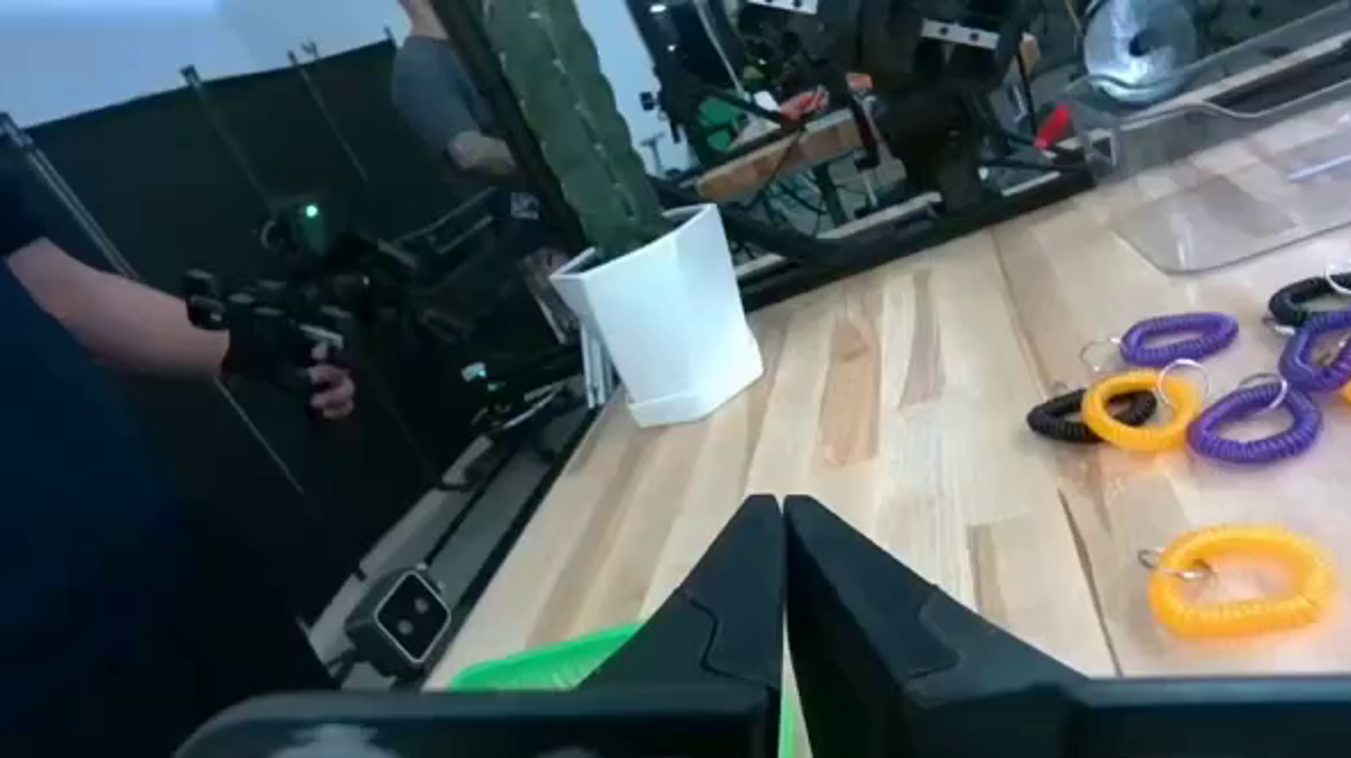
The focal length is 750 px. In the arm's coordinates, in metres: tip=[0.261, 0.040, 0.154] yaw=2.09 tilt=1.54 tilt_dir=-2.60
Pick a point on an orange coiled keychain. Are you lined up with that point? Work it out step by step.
Orange coiled keychain: pixel (1242, 617)
Spot straight below the gripper: below the image
Offset right in the image ≈ 0.102 m
Offset up in the image ≈ 0.108 m
Image right, in the arm's axes = (cos(yaw), sin(yaw)) = (cos(2.09), sin(2.09)) = (-0.496, 0.868)
Image up, in the arm's axes = (-sin(yaw), cos(yaw)) = (-0.868, -0.496)
Move = offset right × image right + offset up × image up = 0.102 × (-0.496, 0.868) + 0.108 × (-0.868, -0.496) = (-0.144, 0.035) m
Target = tip + move = (0.261, 0.040) + (-0.144, 0.035) = (0.117, 0.075) m
Distance to move = √((-0.144)² + 0.035²) = 0.148 m
Lined up (within 0.02 m)? 0.148 ≥ 0.02, so no
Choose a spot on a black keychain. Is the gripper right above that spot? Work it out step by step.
Black keychain: pixel (1049, 422)
Spot straight below the gripper: below the image
Offset right in the image ≈ 0.097 m
Offset up in the image ≈ 0.253 m
Image right, in the arm's axes = (cos(yaw), sin(yaw)) = (cos(2.09), sin(2.09)) = (-0.496, 0.868)
Image up, in the arm's axes = (-sin(yaw), cos(yaw)) = (-0.868, -0.496)
Move = offset right × image right + offset up × image up = 0.097 × (-0.496, 0.868) + 0.253 × (-0.868, -0.496) = (-0.268, -0.041) m
Target = tip + move = (0.261, 0.040) + (-0.268, -0.041) = (-0.007, -0.001) m
Distance to move = √((-0.268)² + (-0.041)²) = 0.271 m
Lined up (within 0.02 m)? 0.271 ≥ 0.02, so no
